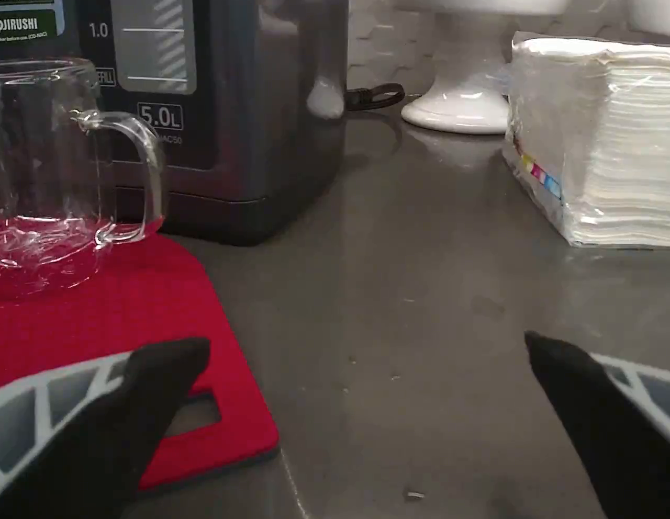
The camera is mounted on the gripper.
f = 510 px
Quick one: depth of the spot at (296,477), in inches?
~4.9 inches
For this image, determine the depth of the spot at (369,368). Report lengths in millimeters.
~162 millimeters
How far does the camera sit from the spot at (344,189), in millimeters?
~307 millimeters
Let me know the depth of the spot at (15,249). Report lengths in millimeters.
~186 millimeters
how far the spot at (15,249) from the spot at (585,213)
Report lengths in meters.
~0.247 meters
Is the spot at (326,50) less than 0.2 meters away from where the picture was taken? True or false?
false
